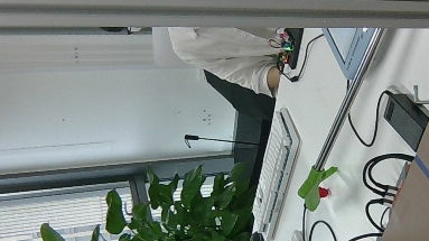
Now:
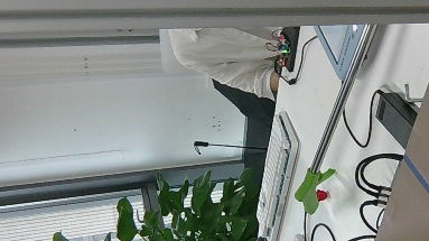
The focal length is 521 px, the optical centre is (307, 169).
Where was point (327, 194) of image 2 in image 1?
[328, 191]
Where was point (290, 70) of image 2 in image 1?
[293, 67]
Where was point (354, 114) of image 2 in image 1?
[360, 114]
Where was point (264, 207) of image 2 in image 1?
[261, 203]
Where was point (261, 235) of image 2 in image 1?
[257, 231]
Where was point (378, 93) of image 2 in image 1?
[386, 94]
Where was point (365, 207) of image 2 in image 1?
[371, 206]
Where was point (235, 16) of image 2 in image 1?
[268, 17]
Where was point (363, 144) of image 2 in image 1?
[368, 143]
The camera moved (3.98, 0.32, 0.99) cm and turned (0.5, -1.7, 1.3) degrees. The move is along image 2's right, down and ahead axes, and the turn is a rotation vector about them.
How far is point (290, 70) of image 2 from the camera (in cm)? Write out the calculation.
Match in image 1: (293, 67)
Lens distortion: small
With the camera's turn undone = (293, 67) rotated by (-0.5, 1.7, -1.3) degrees = (306, 72)
Disparity in x = 306 - 290 = 16 px
Pixels from centre = 306 - 307 = -1 px
Depth = (focal length × move right - pixels from centre × move ahead) / disparity = (521 × 3.98 - (-1) × 0.99) / 16 = (2073.58 - (-0.99)) / 16 = 2074.57 / 16 = 129.7 cm
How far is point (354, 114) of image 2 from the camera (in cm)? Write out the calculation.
Match in image 1: (360, 114)
Lens distortion: small
With the camera's turn undone = (360, 114) rotated by (-0.5, 1.7, -1.3) degrees = (374, 117)
Disparity in x = 374 - 354 = 20 px
Pixels from centre = 374 - 307 = 67 px
Depth = (focal length × move right - pixels from centre × move ahead) / disparity = (521 × 3.98 - 67 × 0.99) / 20 = (2073.58 - 66.33) / 20 = 2007.25 / 20 = 100.4 cm
